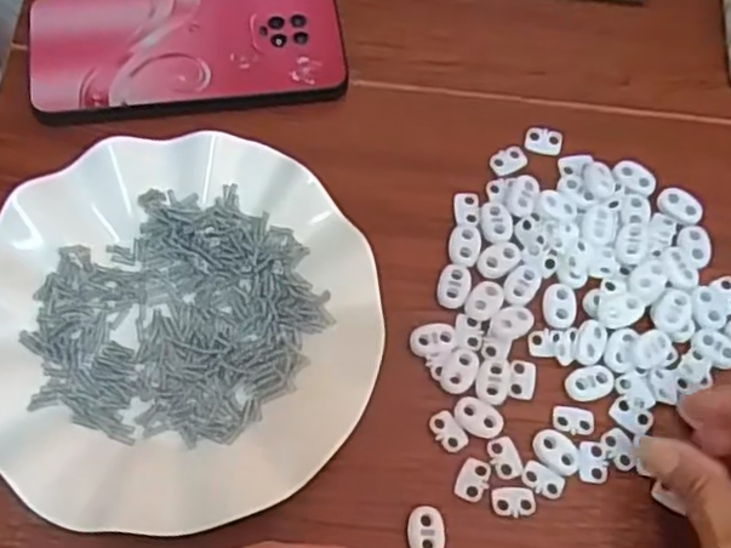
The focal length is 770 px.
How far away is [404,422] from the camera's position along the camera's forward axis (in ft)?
1.15

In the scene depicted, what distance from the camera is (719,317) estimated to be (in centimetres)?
38.3

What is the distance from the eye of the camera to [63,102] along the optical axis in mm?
393

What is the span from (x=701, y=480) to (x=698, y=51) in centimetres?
25.5

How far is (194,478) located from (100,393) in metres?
0.06

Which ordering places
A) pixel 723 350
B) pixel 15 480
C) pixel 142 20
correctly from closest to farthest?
pixel 15 480 → pixel 723 350 → pixel 142 20

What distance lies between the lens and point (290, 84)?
414 mm

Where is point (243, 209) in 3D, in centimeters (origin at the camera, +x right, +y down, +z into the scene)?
(-6.0, -3.1, 37.6)

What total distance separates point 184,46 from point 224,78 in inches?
1.12

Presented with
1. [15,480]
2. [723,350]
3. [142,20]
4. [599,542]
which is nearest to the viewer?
[15,480]

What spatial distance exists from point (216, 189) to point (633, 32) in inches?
9.91

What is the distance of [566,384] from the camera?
365 millimetres

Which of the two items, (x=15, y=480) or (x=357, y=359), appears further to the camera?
(x=357, y=359)

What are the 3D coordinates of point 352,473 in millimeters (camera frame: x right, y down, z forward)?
(-6, 88, 335)

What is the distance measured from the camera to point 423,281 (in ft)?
1.24

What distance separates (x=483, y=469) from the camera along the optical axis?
344mm

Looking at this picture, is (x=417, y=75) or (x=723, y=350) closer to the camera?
(x=723, y=350)

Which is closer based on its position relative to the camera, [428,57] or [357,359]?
[357,359]

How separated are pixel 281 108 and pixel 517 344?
6.81 inches

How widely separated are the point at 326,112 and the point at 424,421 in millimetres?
174

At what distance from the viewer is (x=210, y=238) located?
14.49 inches

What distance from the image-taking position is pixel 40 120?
39.8cm

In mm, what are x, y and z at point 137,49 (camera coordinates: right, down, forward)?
(-121, -118, 413)
